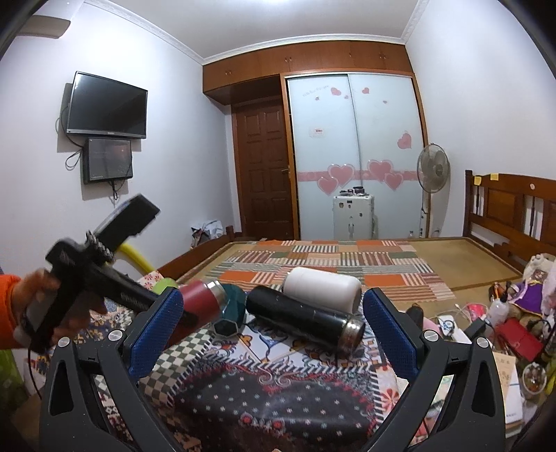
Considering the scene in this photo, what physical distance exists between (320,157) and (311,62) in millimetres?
1173

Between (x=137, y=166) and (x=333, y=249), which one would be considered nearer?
(x=333, y=249)

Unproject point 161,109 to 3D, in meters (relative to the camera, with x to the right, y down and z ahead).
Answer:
(-1.037, -1.145, 1.603)

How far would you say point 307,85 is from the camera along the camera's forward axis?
199.9 centimetres

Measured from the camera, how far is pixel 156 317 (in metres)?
0.082

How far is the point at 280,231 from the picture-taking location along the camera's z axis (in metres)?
3.088

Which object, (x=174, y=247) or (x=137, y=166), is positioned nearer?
(x=137, y=166)

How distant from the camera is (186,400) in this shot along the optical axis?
0.197 m

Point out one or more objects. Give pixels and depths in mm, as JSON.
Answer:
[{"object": "cloth", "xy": [264, 393], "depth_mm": 215}, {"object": "red cup", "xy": [196, 299], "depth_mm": 239}, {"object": "striped mat", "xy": [330, 264], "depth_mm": 1094}]

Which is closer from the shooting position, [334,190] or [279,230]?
[334,190]

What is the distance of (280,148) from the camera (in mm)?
2811

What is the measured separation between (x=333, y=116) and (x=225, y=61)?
1588 millimetres

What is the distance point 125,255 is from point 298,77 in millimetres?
2472

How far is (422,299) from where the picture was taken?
64.1 centimetres

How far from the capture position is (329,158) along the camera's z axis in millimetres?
2153

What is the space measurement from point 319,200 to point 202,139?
157.7 cm

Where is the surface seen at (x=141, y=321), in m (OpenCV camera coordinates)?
(-0.058, 0.040, 0.077)

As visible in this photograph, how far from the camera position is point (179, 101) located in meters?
1.844
